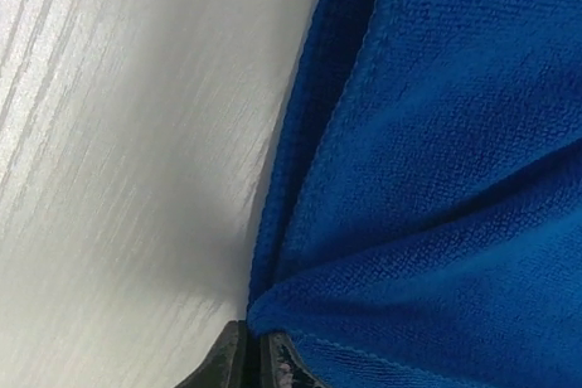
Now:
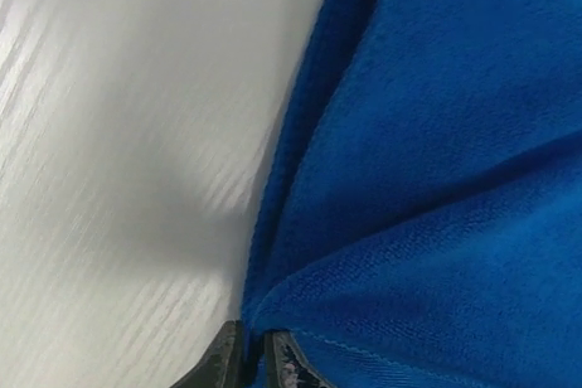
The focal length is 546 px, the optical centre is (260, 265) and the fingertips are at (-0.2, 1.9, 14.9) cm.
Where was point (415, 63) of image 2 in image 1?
[431, 64]
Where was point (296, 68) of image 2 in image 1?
[291, 80]
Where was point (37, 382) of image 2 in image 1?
out of view
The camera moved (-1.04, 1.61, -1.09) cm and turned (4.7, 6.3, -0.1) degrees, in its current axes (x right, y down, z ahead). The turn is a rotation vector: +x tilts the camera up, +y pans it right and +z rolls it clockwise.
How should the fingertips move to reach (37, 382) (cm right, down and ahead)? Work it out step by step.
In image 1: out of view, so can't triangulate
Depth ≈ 16.8 cm
Right of the camera = (x − centre x) × depth ÷ focal length = (37 − 260) × 16.8 ÷ 546 = -6.9 cm
Down from the camera = (y − centre y) × depth ÷ focal length = (382 − 265) × 16.8 ÷ 546 = 3.6 cm
Offset = (right, down, depth) − fingertips = (-6.9, 3.6, 16.8) − (-0.2, 1.9, 14.9) = (-6.7, 1.7, 1.9) cm
Between the fingers? no
